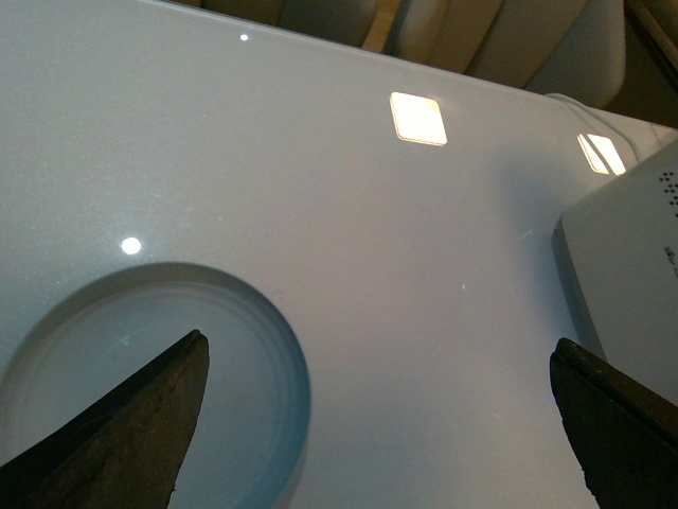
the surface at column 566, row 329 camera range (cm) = 47
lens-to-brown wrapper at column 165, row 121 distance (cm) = not found
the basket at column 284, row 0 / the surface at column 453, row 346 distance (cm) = basket not visible
